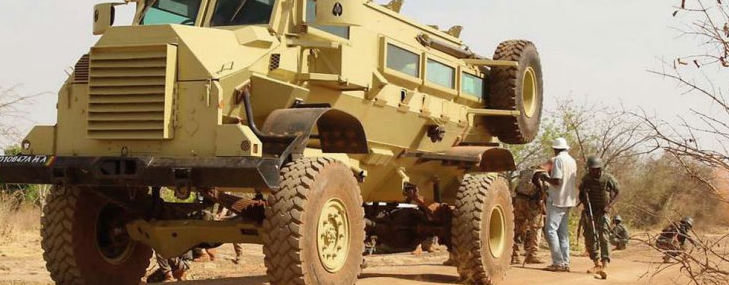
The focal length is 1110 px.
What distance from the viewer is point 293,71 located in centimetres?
984

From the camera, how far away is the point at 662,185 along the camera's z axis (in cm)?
828

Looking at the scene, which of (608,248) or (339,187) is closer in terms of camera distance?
(339,187)

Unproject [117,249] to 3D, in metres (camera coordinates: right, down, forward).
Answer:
(-2.27, 0.99, 10.31)

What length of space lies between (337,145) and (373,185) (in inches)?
67.6

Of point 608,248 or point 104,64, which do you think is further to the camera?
point 608,248

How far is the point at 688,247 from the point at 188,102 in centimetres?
515

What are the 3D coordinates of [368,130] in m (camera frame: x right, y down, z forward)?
(0.04, -0.12, 11.05)

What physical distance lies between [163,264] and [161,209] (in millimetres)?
2396

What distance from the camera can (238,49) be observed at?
9574 mm

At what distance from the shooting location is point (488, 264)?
1208 cm

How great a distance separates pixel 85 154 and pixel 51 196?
2.31ft

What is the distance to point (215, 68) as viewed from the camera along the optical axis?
9173mm

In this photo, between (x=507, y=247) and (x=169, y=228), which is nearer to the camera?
(x=169, y=228)

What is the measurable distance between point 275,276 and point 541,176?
6.73 m

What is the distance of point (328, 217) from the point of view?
9390 millimetres

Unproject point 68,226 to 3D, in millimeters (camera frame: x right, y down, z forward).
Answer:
(-2526, 719, 9596)

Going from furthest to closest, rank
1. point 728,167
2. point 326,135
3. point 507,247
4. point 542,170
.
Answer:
point 542,170, point 507,247, point 326,135, point 728,167

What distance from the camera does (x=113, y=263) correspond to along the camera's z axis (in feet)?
33.2

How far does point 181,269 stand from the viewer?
1298 centimetres

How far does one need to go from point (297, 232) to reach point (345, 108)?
219 cm

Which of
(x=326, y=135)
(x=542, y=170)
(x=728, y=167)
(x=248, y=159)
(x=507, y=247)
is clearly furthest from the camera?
(x=542, y=170)

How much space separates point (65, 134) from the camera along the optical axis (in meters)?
9.57
